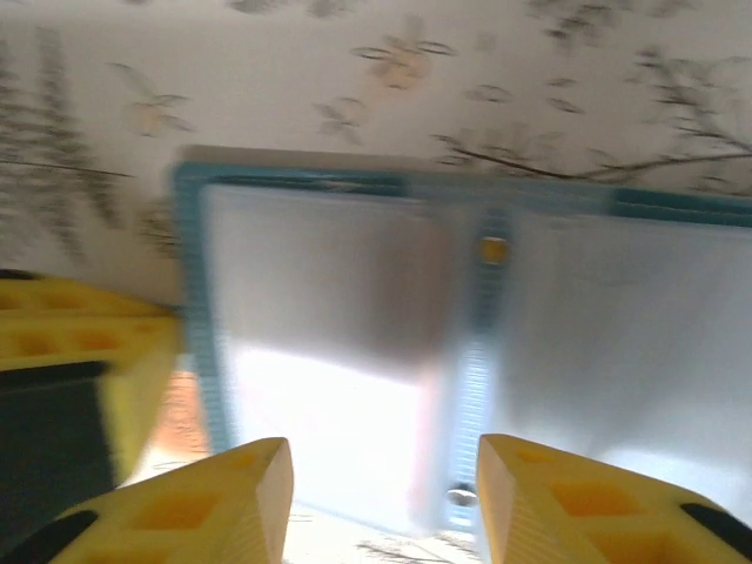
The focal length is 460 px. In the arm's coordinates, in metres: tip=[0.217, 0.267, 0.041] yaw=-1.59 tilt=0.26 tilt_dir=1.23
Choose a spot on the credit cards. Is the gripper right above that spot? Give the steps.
Credit cards: pixel (335, 388)
Going straight down, the gripper lands at: (407, 388)
Offset right in the image ~ -0.019 m
Offset up in the image ~ -0.002 m
Image right, in the arm's axes = (cos(yaw), sin(yaw)) = (cos(-1.59), sin(-1.59)) = (-0.019, -1.000)
Image up, in the arm's axes = (-sin(yaw), cos(yaw)) = (1.000, -0.019)
Move = offset right * image right + offset up * image up = -0.019 * (-0.019, -1.000) + (-0.002) * (1.000, -0.019) = (-0.002, 0.019) m
Goal = tip + move = (0.217, 0.267) + (-0.002, 0.019) = (0.215, 0.286) m
Length of the move = sqrt((-0.002)**2 + 0.019**2) = 0.019 m
Lined up (within 0.02 m)? 0.019 < 0.02, so yes
